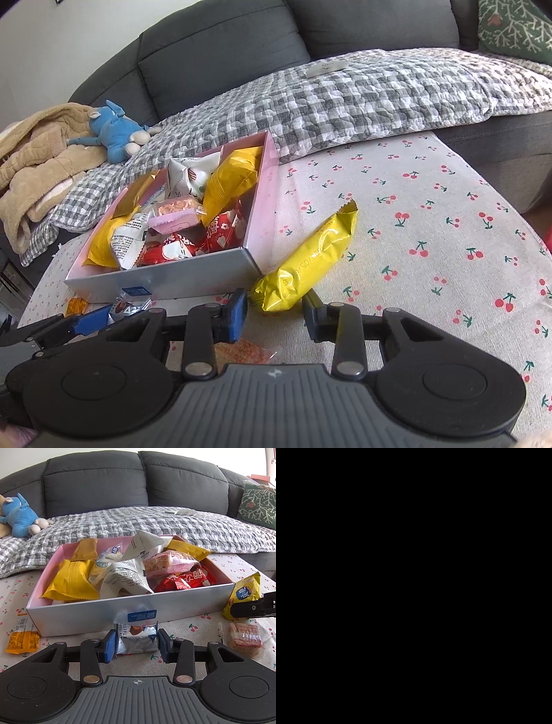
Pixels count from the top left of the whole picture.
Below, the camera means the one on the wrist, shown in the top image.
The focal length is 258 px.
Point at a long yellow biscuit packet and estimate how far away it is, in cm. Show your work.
Position in the image: (310, 255)
Endpoints: (299, 245), (325, 275)
Apparent size = √((325 − 299)² + (275 − 245)²) = 40 px
Physical size ≈ 2.2 cm
Depth = focal length × physical size / apparent size = 258 × 2.2 / 40 = 14.2 cm
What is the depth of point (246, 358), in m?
0.130
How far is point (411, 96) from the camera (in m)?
0.273
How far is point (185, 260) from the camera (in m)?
0.171
